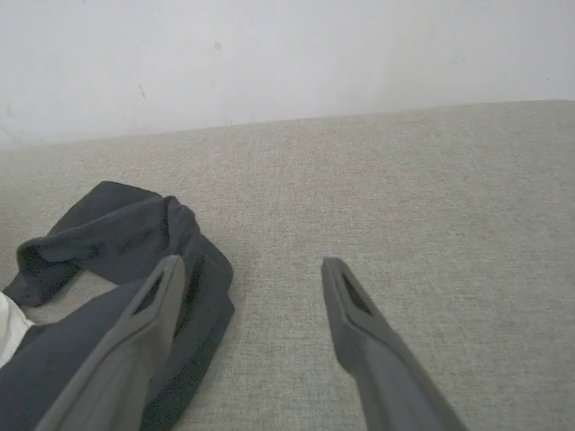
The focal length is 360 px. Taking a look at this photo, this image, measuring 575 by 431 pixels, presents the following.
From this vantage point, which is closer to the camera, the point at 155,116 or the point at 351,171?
the point at 351,171

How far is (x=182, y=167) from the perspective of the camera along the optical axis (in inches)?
12.55

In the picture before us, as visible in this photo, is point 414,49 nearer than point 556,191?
No

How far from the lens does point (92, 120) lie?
1.746 ft

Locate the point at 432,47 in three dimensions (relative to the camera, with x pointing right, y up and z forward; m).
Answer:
(0.183, 0.213, 0.468)

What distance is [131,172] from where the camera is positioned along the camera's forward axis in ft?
1.047

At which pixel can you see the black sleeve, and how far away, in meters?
[118,231], 0.201 meters

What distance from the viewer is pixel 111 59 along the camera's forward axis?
18.47 inches

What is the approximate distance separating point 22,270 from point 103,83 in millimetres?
383

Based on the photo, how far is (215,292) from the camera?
194 millimetres

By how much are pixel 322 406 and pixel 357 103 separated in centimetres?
44.5

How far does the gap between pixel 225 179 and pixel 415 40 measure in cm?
33.1

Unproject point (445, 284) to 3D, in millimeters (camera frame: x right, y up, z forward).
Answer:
(88, -39, 208)

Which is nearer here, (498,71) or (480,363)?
(480,363)

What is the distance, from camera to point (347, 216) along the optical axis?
0.825 ft

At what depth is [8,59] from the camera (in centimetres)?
46.3

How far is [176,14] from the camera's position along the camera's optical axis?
0.432 m

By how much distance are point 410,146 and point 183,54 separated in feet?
1.068
